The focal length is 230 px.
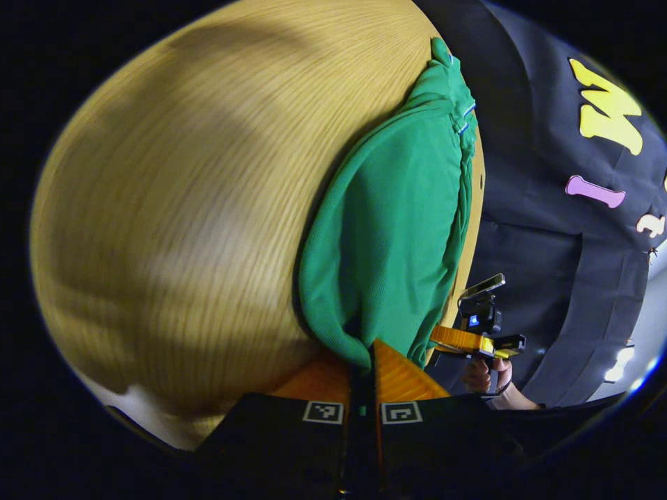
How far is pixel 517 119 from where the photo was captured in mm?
323

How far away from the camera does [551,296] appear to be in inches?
25.05

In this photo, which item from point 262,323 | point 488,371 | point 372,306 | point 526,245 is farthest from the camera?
point 526,245

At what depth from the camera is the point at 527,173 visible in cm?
48.8

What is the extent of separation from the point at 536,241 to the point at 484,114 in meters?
0.707

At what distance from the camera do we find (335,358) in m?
0.111

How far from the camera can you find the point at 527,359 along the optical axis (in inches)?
27.77

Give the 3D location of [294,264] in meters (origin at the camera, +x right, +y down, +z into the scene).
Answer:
(-0.017, 0.007, 0.098)

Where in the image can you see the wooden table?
(188, 222)

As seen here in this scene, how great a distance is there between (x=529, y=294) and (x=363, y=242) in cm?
111.4

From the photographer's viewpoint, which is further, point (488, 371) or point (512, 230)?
point (512, 230)

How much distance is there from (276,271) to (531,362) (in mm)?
1392

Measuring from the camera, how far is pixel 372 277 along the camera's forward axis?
0.366 ft

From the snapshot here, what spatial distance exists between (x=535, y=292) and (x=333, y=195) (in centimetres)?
113.6

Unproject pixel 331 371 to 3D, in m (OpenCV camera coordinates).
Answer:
(-0.003, 0.070, 0.098)

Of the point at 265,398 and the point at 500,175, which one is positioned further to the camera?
the point at 500,175

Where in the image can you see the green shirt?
(396, 236)

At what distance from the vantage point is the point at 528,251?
2.343 ft

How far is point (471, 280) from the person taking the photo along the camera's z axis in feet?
3.034
